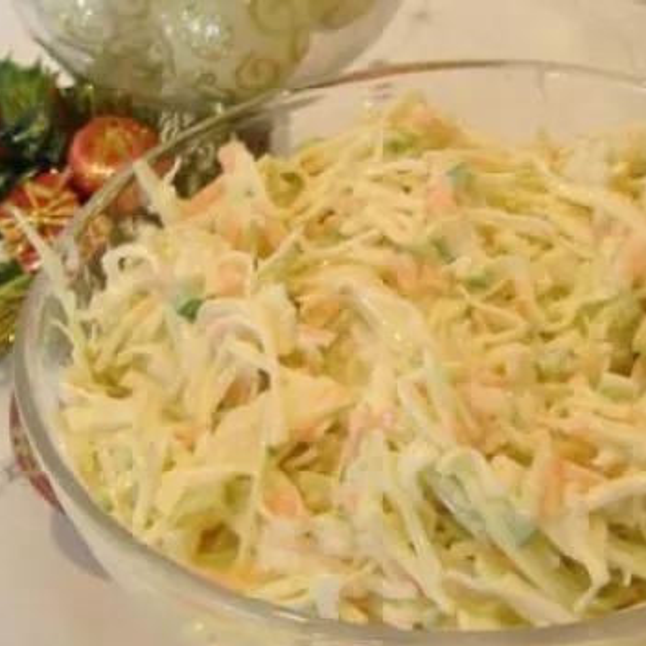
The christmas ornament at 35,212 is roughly 2 centimeters across.
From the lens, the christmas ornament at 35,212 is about 66 centimeters away.
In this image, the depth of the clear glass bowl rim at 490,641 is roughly 47 centimeters.
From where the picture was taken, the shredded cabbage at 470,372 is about 52 centimeters away.
